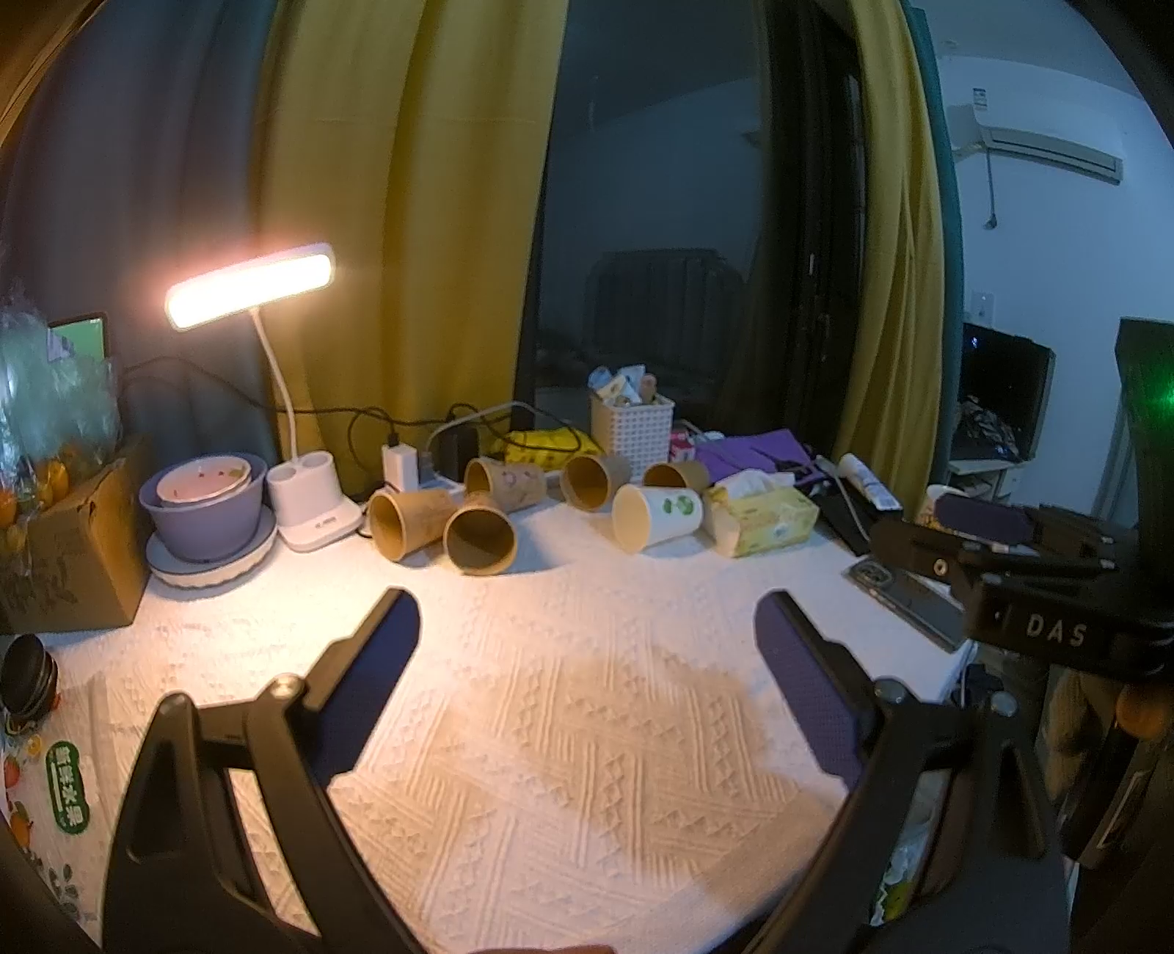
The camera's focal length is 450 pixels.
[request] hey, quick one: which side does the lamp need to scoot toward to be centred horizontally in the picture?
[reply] Right
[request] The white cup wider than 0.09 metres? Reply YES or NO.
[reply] NO
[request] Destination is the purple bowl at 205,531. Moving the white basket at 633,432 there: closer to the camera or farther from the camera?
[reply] Closer
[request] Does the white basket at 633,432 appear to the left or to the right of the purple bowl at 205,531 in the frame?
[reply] Right
